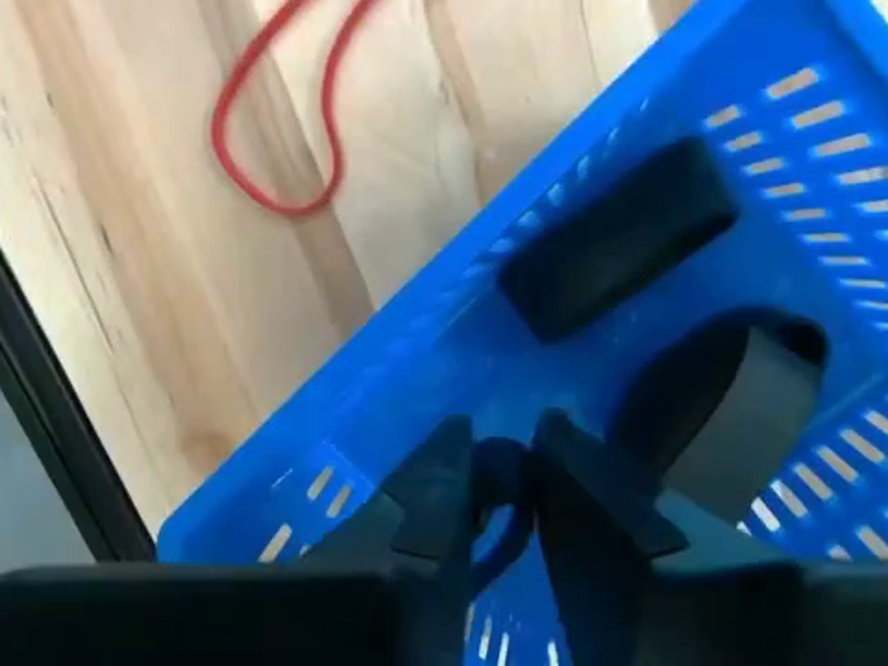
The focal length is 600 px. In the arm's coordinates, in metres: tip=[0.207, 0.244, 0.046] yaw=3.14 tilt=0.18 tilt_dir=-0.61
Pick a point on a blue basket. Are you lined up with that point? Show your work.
Blue basket: at (877, 241)
Spot straight below the gripper: (509, 434)
Gap right in the picture ≈ 0.070 m
Gap up in the picture ≈ 0.034 m
Picture right, in the arm's axes = (cos(yaw), sin(yaw)) = (cos(3.14), sin(3.14)) = (-1.000, 0.002)
Picture up, in the arm's axes = (-sin(yaw), cos(yaw)) = (-0.002, -1.000)
Move = gap right × picture right + gap up × picture up = 0.070 × (-1.000, 0.002) + 0.034 × (-0.002, -1.000) = (-0.070, -0.034) m
New position = tip + move = (0.207, 0.244) + (-0.070, -0.034) = (0.137, 0.210) m
Length of the move = √((-0.070)² + (-0.034)²) = 0.078 m
Lined up (within 0.02 m)? 0.078 ≥ 0.02, so no
